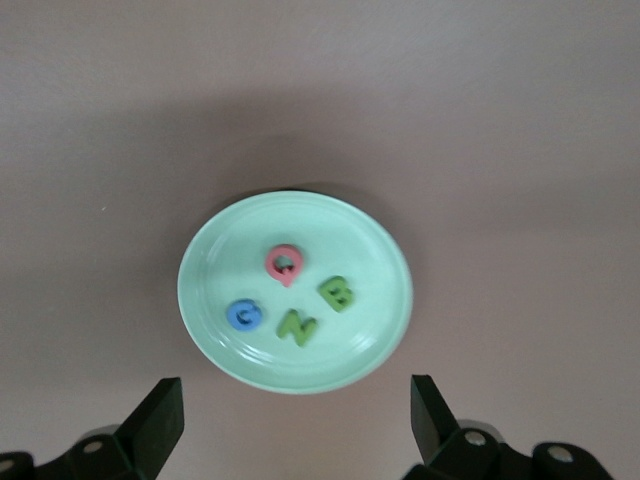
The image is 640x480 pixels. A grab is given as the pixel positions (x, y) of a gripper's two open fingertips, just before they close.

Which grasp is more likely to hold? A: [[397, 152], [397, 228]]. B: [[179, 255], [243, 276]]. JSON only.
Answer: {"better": "B", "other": "finger_hits_object"}

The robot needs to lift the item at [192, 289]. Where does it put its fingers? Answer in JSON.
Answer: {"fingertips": [[174, 274], [245, 284]]}

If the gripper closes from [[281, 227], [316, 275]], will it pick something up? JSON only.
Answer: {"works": false, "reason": "blocked"}

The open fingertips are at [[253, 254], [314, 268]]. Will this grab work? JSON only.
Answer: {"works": true}

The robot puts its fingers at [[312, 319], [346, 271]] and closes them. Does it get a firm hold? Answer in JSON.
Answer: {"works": false, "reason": "blocked"}

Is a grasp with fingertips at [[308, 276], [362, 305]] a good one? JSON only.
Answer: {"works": true}

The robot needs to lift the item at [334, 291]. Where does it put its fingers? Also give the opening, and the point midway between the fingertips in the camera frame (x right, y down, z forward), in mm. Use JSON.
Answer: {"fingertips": [[305, 292], [364, 289]], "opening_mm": 54, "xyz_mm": [12, 45, 355]}

